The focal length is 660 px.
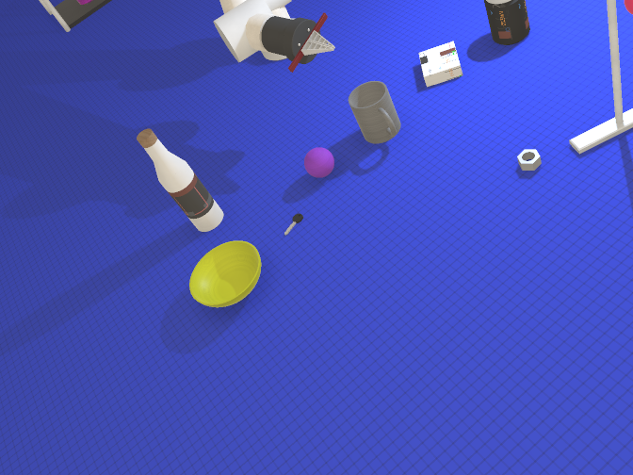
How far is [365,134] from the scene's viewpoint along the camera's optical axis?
1.255m

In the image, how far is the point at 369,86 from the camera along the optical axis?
1.242m

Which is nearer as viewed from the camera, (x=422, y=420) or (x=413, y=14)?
(x=422, y=420)

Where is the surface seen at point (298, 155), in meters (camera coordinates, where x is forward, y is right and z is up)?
(1.325, -0.037, 0.163)

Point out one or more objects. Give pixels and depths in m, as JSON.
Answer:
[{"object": "box", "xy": [440, 64], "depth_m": 1.291}, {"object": "ball", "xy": [318, 162], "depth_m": 1.214}, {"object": "bowl", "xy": [226, 274], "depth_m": 1.184}, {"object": "bottle", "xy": [182, 184], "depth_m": 1.196}]

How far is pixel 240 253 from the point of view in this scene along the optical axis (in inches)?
46.53

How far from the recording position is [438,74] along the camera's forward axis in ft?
4.212

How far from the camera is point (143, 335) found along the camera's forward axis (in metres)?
1.175

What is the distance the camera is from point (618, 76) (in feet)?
3.207

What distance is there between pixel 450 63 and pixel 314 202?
0.385 metres

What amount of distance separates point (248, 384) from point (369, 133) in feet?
1.702

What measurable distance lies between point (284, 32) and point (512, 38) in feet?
1.450

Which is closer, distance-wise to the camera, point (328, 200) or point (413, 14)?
point (328, 200)

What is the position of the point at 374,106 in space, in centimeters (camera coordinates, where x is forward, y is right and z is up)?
(119.1, 10.5, 23.5)

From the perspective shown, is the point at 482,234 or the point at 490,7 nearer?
the point at 482,234

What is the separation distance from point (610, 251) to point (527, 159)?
23.1cm

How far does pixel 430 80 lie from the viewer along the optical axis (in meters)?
1.293

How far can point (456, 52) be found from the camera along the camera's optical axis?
4.252 ft
